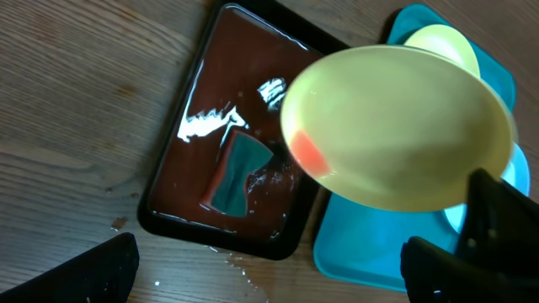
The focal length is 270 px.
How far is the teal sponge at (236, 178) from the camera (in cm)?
32.3
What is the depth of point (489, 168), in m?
0.216
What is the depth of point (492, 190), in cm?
20.9
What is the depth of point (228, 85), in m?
0.316
